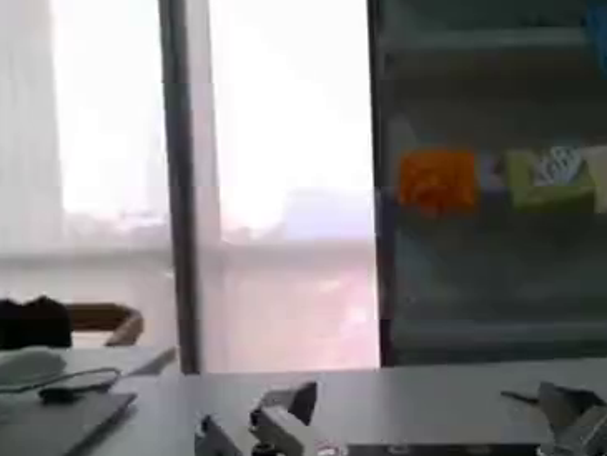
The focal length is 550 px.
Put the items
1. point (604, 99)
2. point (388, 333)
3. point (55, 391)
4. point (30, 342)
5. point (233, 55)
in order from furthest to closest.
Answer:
point (233, 55) → point (30, 342) → point (604, 99) → point (388, 333) → point (55, 391)

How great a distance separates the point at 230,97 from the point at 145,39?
0.365 m

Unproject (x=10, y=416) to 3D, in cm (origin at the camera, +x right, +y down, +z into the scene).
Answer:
(-30.1, 19.8, 61.7)

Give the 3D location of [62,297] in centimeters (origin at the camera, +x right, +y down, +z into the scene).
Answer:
(-83.7, 24.9, 209.2)

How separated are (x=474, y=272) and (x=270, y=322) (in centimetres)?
73.2

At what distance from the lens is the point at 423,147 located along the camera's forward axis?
1.649 meters

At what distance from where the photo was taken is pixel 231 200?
1.955 metres

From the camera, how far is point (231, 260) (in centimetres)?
195.5

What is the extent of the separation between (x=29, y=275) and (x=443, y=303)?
1474mm

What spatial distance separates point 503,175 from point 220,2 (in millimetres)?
1206

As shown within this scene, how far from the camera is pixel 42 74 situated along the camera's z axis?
6.902 feet

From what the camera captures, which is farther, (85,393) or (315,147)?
(315,147)

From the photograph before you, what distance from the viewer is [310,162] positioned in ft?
6.207

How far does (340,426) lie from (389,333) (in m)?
0.675

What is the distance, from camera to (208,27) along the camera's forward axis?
6.470ft

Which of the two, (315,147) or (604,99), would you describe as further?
(315,147)

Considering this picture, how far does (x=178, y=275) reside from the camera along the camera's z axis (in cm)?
197.9

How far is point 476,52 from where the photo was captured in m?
1.316

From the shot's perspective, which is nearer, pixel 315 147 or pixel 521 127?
pixel 521 127

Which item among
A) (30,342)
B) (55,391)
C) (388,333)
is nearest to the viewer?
(55,391)

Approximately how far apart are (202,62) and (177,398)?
1517 millimetres

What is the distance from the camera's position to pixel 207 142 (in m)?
1.975

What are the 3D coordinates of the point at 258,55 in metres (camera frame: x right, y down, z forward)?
(-0.140, -0.577, 1.933)
